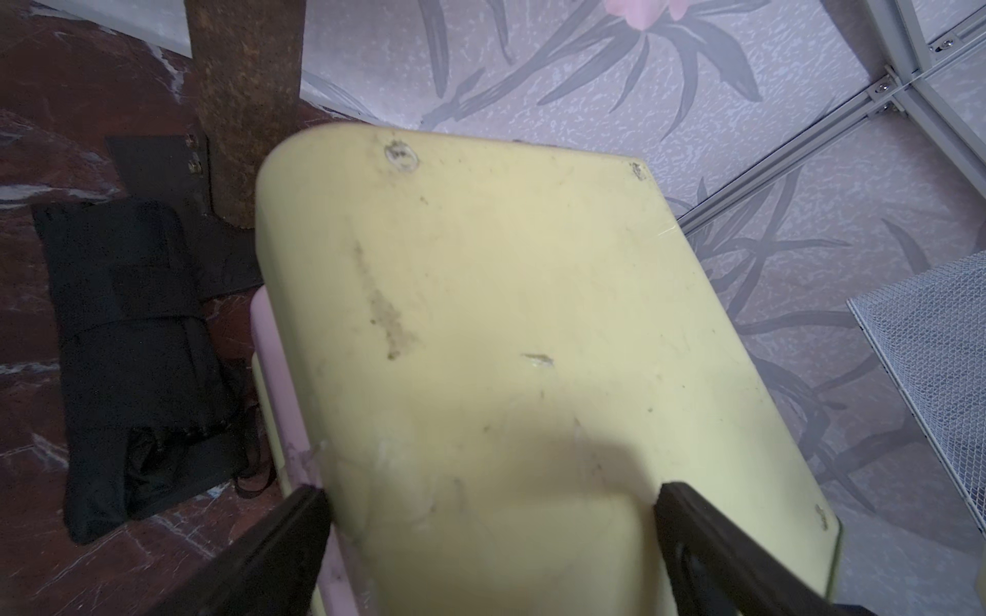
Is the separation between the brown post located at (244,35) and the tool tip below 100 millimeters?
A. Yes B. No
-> B. No
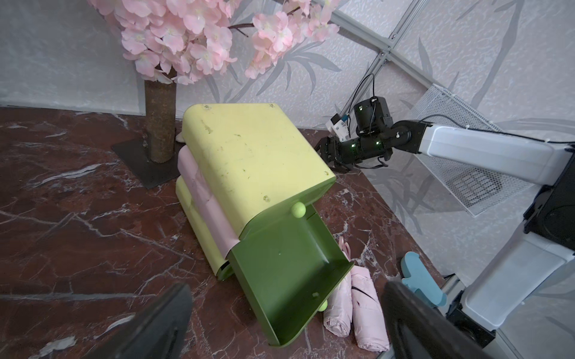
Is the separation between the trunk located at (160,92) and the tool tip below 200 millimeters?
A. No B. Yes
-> A. No
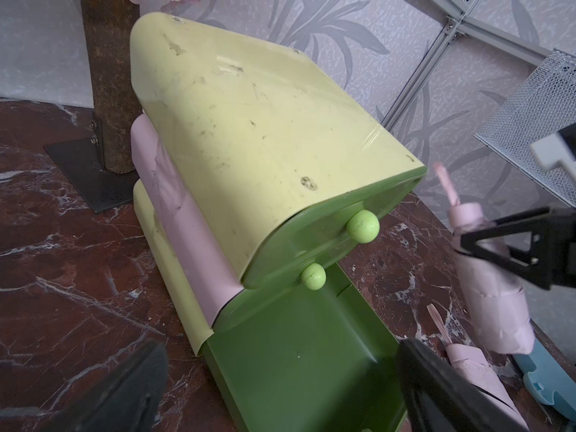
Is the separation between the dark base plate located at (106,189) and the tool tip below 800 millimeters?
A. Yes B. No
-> A. Yes
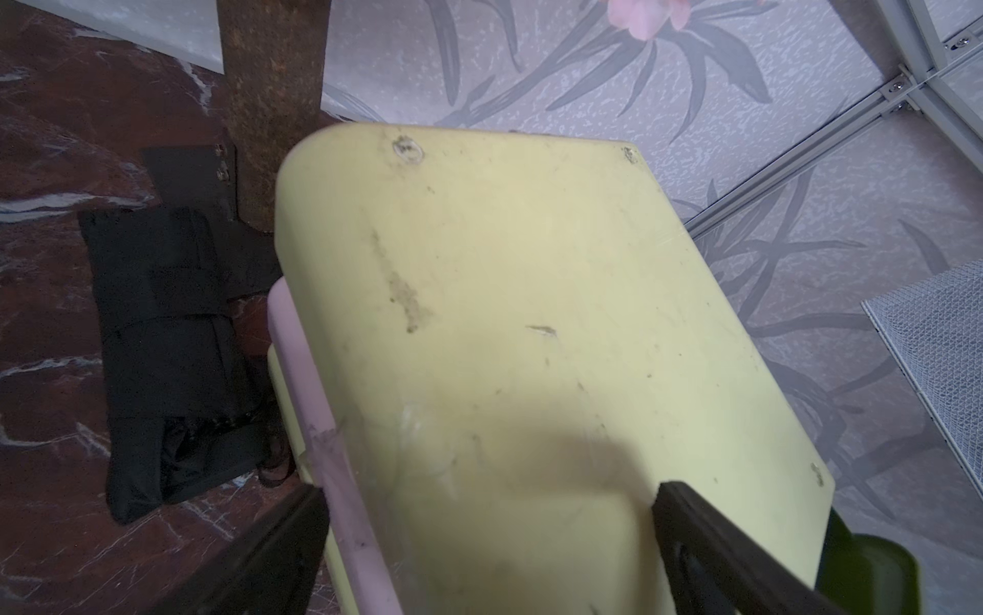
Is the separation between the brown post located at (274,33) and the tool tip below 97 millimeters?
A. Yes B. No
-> B. No
